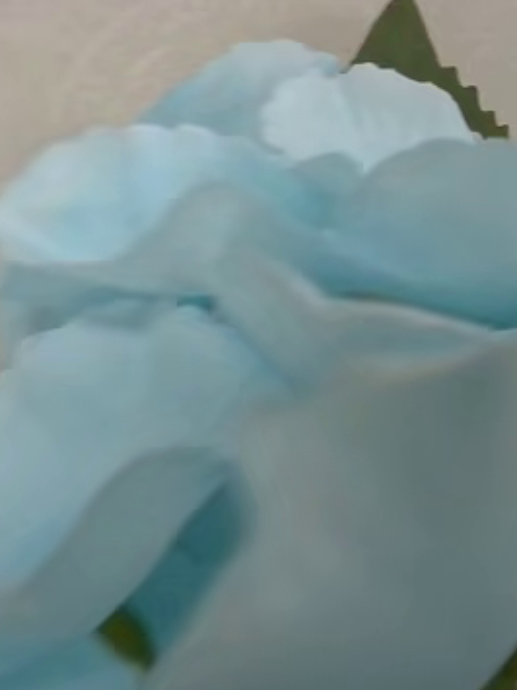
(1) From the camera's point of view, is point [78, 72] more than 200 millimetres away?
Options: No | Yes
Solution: No
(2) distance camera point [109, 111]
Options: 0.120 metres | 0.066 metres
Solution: 0.120 metres
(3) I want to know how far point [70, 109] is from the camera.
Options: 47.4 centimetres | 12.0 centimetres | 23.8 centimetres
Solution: 12.0 centimetres
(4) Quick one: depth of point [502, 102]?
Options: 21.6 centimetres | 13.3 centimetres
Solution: 13.3 centimetres
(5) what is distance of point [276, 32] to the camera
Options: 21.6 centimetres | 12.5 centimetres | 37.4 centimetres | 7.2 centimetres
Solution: 12.5 centimetres
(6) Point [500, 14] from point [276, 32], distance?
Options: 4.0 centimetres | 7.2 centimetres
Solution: 4.0 centimetres
